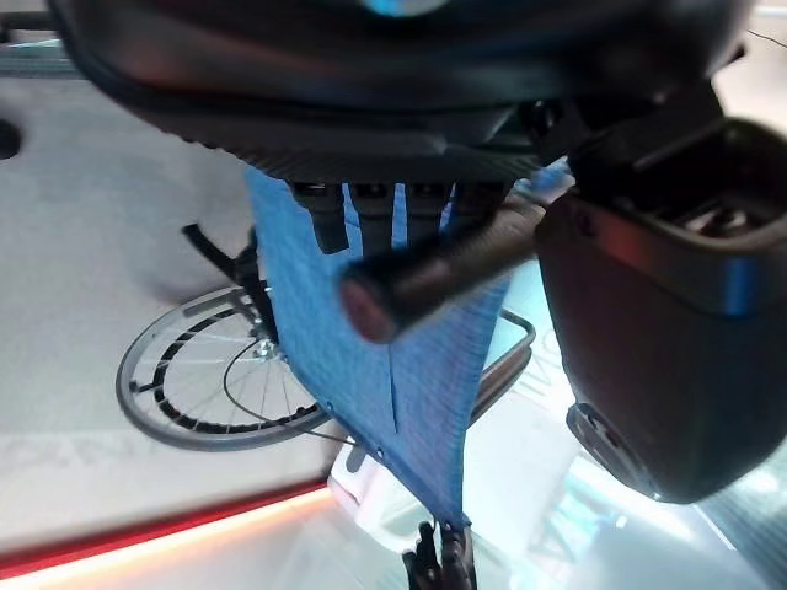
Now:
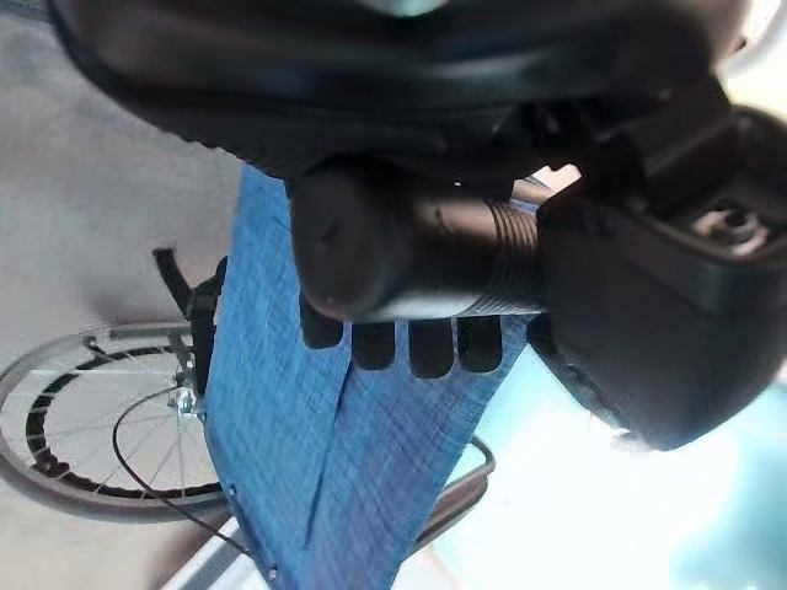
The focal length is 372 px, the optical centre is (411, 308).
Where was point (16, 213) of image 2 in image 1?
[61, 234]
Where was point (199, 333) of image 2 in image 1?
[255, 295]
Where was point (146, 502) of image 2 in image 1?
[268, 430]
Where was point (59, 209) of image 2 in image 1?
[93, 220]
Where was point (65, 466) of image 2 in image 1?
[196, 420]
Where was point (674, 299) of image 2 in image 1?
on the gripper
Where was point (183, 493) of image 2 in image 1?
[294, 417]
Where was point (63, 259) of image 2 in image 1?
[115, 263]
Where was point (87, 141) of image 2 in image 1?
[89, 149]
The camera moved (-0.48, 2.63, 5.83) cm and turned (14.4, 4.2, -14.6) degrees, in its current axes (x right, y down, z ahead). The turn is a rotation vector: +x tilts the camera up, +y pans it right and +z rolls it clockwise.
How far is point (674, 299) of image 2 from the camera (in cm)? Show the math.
Match in image 1: it moves with the camera, so can't triangulate
Depth by eye ≈ 5.7 cm
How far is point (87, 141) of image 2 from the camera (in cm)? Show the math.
Match in image 1: (89, 149)
Lens distortion: small
Without the rotation = (89, 149) rotated by (-14.4, -4.2, 14.6) degrees = (112, 169)
Shift in y = 169 − 141 = 28 px
Pixels from centre = 169 − 308 = -139 px
Depth = (focal length × move down − pixels from centre × move ahead) / shift = (372 × 2.63 − (-139) × 5.83) / 28 = (978.36 − (-810.37)) / 28 = 1788.73 / 28 = 63.9 cm
